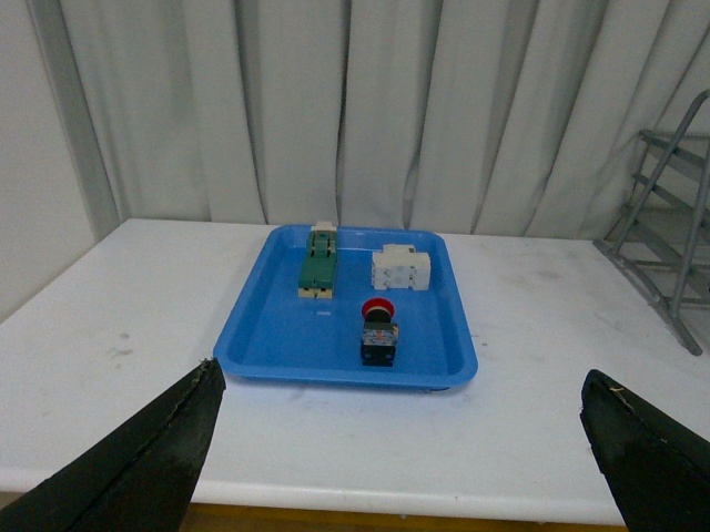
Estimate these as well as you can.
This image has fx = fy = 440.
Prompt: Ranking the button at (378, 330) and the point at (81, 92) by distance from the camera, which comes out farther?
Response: the point at (81, 92)

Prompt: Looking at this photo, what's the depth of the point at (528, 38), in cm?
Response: 57.8 cm

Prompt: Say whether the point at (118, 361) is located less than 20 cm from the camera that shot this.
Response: no

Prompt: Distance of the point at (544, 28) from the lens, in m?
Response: 0.564 m

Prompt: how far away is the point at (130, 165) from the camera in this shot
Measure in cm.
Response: 69.3 cm

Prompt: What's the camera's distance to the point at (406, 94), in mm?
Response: 615 mm

